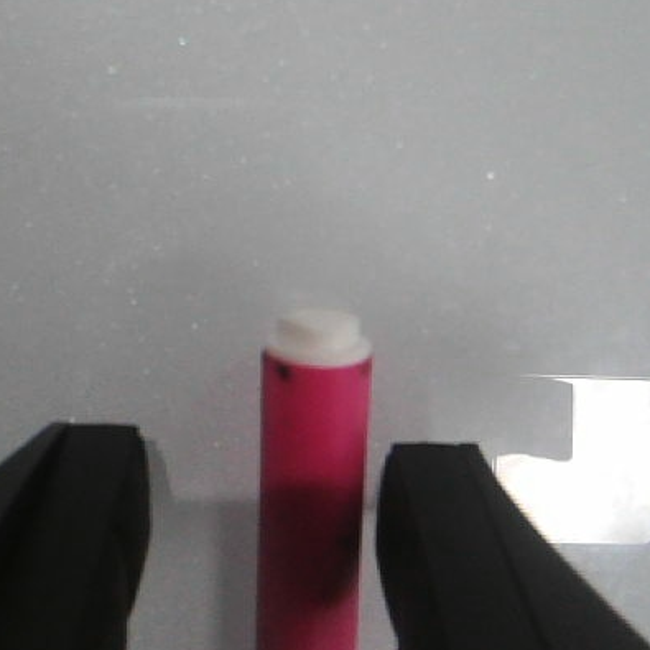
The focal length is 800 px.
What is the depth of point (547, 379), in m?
0.123
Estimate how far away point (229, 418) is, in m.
0.123
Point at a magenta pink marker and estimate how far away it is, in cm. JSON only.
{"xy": [315, 512], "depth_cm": 11.2}
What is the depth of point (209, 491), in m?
0.125
